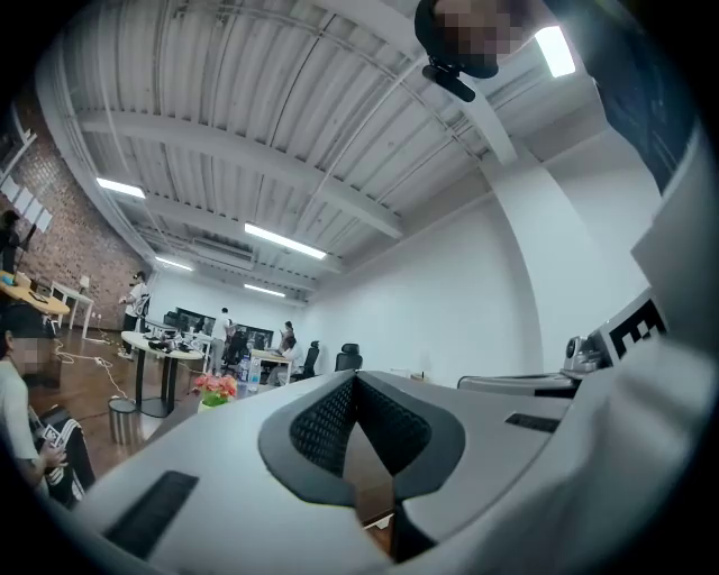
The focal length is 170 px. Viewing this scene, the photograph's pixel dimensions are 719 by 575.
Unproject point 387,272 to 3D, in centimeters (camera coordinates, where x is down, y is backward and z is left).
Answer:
(-21.0, -273.3, -47.7)

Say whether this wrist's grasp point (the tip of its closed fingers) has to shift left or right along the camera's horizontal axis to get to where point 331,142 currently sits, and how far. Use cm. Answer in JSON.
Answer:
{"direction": "left", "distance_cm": 28.8}

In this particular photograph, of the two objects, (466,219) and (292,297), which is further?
(292,297)

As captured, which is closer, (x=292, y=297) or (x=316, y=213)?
(x=316, y=213)

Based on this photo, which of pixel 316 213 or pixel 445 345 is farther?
pixel 316 213

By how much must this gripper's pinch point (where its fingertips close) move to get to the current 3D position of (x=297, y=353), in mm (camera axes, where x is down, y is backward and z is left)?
(1399, -3246, 1297)

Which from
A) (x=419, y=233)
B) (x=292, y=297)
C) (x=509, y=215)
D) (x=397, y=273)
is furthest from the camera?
(x=292, y=297)

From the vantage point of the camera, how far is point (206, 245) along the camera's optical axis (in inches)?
119.80

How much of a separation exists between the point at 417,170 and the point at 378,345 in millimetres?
2451

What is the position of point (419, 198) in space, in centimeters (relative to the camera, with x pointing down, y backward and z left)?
(-122.7, -215.9, -87.0)

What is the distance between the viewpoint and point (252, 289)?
15.613 ft

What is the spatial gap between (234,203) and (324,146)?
6.189ft

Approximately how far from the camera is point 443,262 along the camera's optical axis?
75.95 inches

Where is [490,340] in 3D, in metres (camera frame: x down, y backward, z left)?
(0.516, -1.293, -1.225)

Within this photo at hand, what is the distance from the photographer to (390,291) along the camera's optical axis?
2.572m

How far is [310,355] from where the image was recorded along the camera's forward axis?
3742 mm

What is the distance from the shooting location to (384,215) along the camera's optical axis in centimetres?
229.2

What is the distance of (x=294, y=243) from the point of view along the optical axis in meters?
2.304

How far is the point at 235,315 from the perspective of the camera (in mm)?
4404

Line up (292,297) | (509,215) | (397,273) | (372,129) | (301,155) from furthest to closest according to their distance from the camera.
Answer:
(292,297) > (397,273) > (301,155) > (372,129) > (509,215)

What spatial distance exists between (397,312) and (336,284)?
205.5 cm

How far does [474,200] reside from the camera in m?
1.614

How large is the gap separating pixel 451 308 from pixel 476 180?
157.2cm

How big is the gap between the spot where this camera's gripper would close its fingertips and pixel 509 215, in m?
1.796

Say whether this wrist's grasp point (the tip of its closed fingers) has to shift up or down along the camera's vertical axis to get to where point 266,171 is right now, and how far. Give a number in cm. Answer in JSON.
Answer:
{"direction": "up", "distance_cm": 131.0}

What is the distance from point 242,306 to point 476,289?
5.666 metres

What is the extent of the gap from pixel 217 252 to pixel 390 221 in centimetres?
375.5
